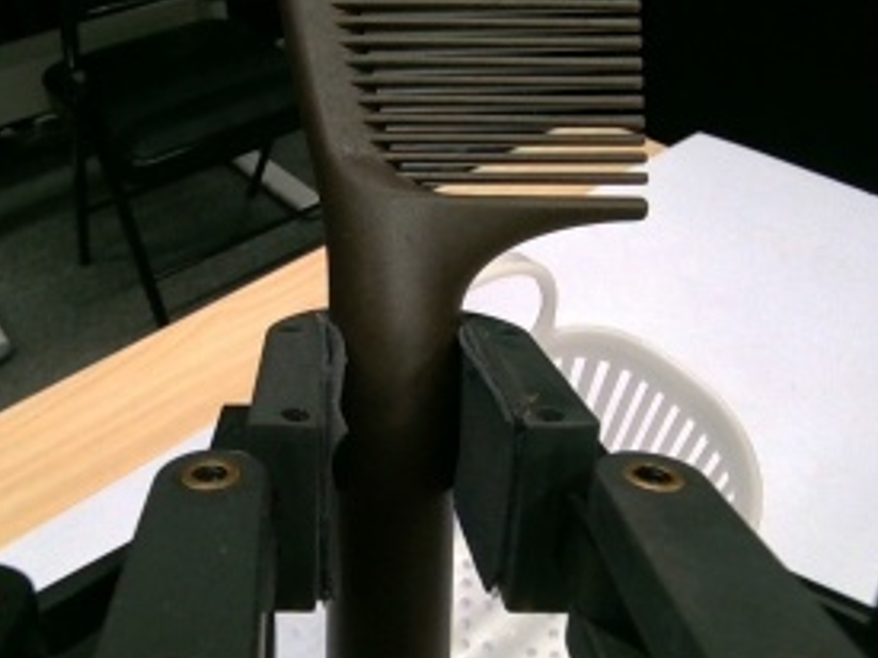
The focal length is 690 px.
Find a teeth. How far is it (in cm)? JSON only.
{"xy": [496, 71], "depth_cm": 10.2}
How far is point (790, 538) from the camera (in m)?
0.29
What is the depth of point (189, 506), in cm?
6.9
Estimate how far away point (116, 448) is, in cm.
35.4
